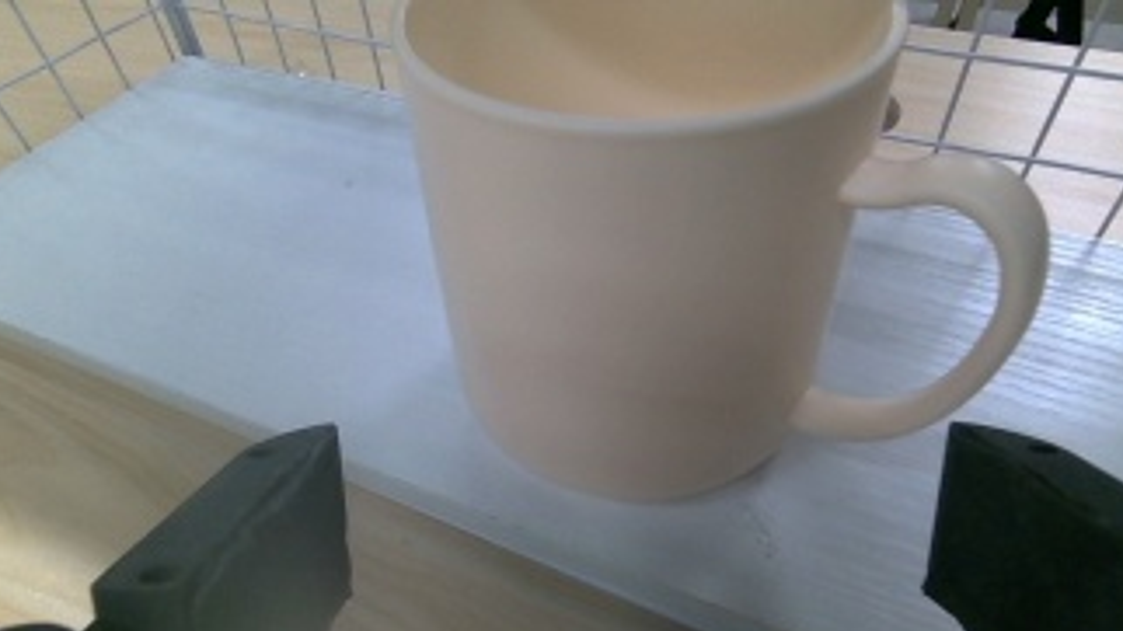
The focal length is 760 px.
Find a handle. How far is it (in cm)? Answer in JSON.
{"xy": [971, 183], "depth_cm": 10.5}
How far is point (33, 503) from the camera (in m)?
0.198
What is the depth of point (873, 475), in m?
0.170
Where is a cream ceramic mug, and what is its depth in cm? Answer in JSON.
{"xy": [646, 130], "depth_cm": 9.8}
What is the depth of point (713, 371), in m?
0.134
